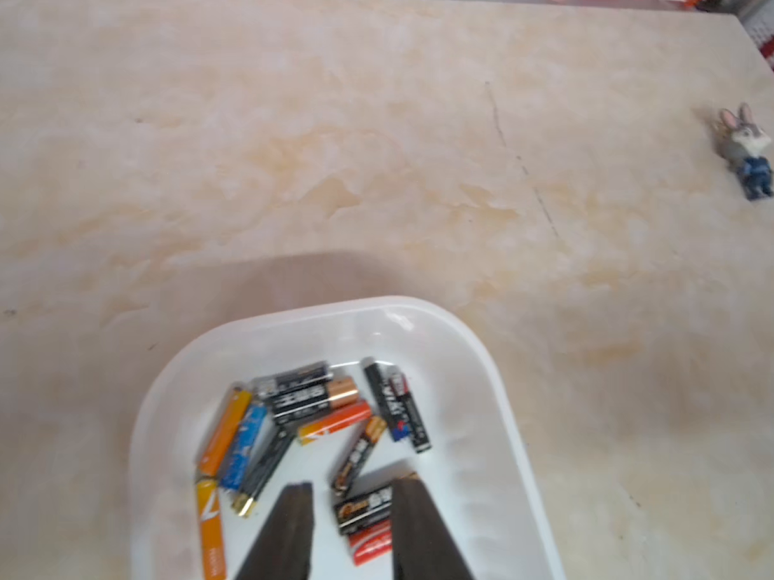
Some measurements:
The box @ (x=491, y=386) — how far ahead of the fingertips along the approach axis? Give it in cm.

Depth-wise, along the approach, the box @ (x=491, y=386) lies in front of the fingers by 9.5 centimeters.

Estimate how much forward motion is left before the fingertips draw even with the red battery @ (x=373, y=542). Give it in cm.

The approach-axis offset between the TCP and the red battery @ (x=373, y=542) is 7.2 centimeters.

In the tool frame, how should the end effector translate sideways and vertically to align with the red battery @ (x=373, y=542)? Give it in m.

In the gripper frame, pointing the fingers straight at the red battery @ (x=373, y=542) calls for a shift of 0.014 meters to the right and 0.131 meters down.

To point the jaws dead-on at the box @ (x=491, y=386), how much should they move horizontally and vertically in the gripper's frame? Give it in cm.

The in-plane displacement from the gripper axis to the box @ (x=491, y=386) amounts to 6.9 centimeters to the right and 5.5 centimeters down.

